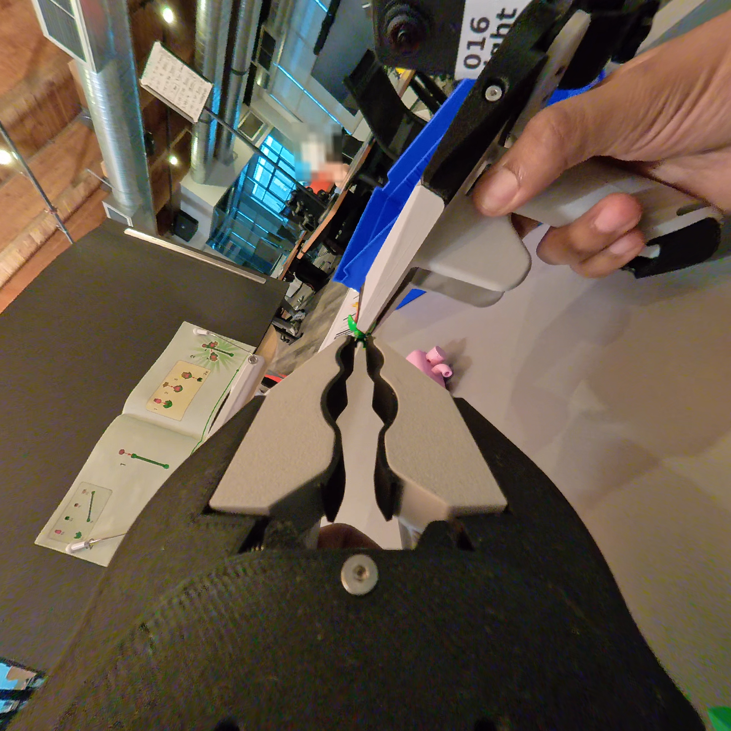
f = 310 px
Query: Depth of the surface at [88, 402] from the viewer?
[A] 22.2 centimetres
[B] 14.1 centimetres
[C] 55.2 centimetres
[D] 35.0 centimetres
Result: D
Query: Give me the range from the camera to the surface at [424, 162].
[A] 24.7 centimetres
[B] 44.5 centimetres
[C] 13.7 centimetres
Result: B
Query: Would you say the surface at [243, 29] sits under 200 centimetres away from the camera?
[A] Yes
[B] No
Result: B
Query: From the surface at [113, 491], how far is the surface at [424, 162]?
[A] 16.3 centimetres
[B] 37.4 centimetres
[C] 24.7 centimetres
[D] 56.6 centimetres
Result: D
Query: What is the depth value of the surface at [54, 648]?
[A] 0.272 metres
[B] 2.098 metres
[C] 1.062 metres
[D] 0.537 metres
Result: A
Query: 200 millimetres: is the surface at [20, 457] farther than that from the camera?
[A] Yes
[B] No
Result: A
